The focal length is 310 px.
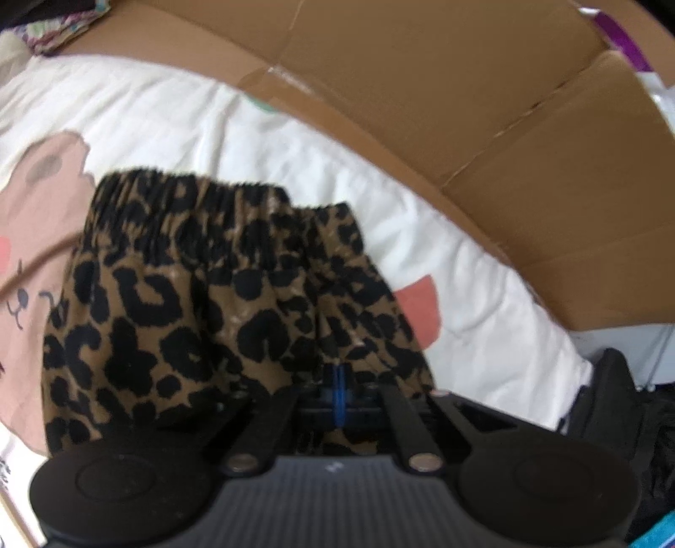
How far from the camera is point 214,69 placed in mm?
220

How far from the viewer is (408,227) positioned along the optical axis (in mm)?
222

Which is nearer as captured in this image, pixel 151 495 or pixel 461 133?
pixel 151 495

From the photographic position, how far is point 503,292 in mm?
239

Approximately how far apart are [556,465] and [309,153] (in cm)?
22.5

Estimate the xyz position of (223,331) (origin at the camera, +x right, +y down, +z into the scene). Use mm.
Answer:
(-54, 19, 144)

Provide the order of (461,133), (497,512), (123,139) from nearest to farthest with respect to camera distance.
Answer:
(497,512) → (123,139) → (461,133)

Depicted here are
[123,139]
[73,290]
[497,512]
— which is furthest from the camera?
[123,139]

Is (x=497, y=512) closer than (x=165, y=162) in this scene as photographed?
Yes

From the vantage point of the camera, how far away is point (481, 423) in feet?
0.24

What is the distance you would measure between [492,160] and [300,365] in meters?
0.21

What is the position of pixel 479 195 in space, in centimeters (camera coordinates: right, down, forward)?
(12.7, -8.6, 24.7)

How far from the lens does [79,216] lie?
129mm

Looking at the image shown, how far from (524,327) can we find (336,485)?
243 millimetres

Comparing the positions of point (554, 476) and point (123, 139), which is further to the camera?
point (123, 139)

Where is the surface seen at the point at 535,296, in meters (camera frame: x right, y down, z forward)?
(0.216, 0.004, 0.290)

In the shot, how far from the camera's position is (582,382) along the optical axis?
10.28 inches

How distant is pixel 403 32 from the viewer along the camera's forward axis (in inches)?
6.46

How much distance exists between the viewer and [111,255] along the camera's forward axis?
0.13 meters

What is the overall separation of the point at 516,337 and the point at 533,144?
6.07 inches

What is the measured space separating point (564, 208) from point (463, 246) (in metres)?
0.10

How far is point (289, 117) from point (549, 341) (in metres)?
0.30

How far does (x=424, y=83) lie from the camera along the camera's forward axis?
192 mm
